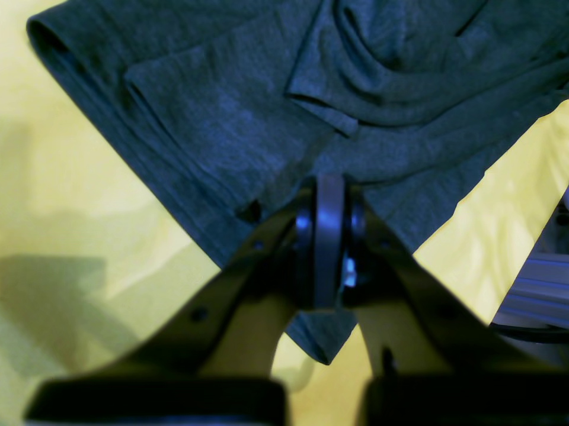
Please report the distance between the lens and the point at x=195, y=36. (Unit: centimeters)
about 14.9 centimeters

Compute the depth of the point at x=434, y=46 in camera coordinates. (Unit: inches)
about 8.0 inches

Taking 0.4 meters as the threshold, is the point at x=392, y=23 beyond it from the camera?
no

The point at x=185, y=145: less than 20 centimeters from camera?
yes

